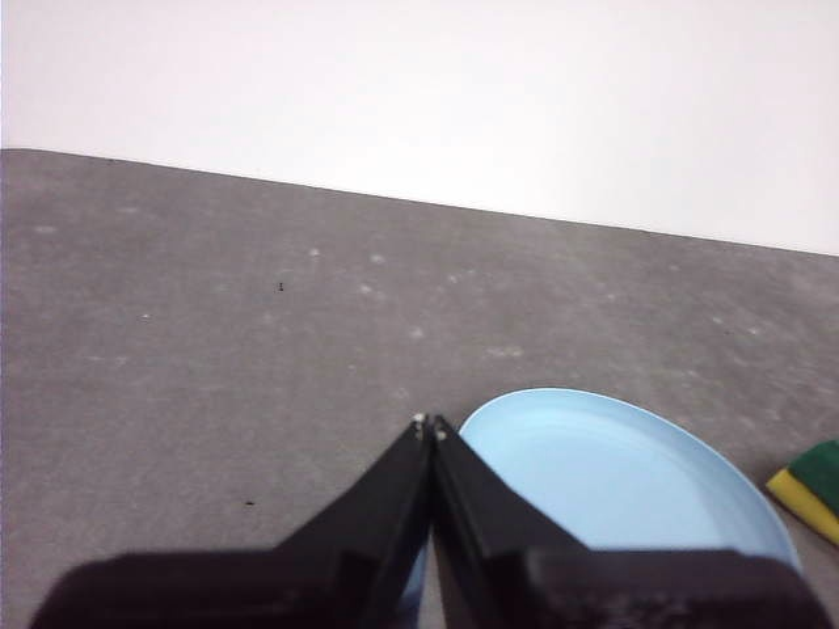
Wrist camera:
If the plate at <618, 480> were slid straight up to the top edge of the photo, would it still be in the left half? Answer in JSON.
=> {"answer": "no"}
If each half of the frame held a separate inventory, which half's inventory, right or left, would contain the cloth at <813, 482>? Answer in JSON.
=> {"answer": "right"}
